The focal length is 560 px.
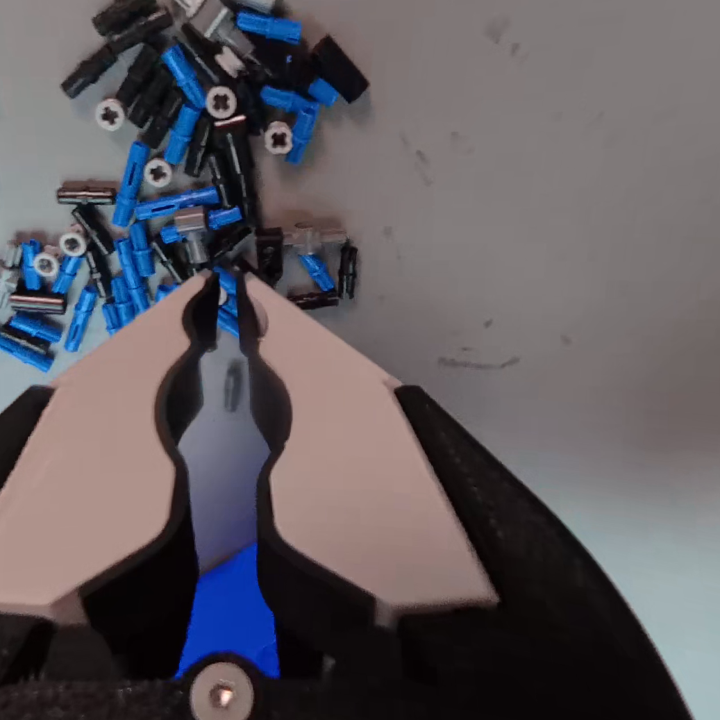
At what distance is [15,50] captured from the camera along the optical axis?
0.123 metres

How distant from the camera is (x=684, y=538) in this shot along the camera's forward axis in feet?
0.891

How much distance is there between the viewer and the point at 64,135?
136 millimetres

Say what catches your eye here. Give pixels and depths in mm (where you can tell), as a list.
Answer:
- blue pin (229, 307)
- grey table (511, 33): 148 mm

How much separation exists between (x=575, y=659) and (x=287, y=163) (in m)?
0.130

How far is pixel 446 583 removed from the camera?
0.071 meters

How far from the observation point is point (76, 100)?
0.132m

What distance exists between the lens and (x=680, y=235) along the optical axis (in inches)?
7.48

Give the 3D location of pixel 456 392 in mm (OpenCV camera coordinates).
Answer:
(30, 10, 209)

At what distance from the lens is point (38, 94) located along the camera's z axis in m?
0.129

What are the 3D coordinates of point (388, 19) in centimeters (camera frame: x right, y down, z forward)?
(0.5, -8.5, 14.0)

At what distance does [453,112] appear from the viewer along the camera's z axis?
0.156 meters
